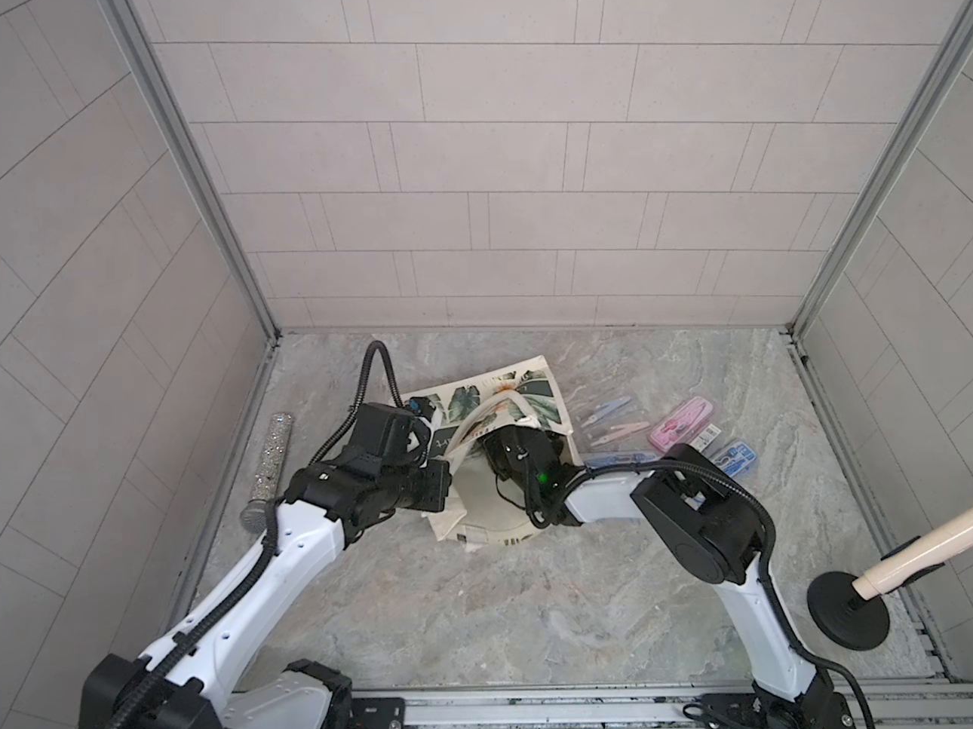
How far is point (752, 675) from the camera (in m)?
0.659
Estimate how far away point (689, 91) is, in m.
0.871
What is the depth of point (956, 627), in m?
0.816
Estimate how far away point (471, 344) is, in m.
1.182
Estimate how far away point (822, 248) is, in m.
1.087
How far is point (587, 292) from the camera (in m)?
1.182
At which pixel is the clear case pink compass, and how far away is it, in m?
(615, 432), 1.034 m
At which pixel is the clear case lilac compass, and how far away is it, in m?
(600, 411), 1.065 m
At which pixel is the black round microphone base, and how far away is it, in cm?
(838, 611), 81.0 cm
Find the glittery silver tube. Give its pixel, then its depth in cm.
(275, 446), 97.2 cm
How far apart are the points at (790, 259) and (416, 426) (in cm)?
85.5
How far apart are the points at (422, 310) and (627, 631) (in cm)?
75.3
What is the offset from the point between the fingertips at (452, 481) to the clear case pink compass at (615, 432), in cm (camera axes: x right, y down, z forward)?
28.0, -4.8, 22.6
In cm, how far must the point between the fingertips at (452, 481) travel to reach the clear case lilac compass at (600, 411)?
37.2
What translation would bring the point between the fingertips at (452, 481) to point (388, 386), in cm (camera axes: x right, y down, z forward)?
-7.1, -14.0, -9.6
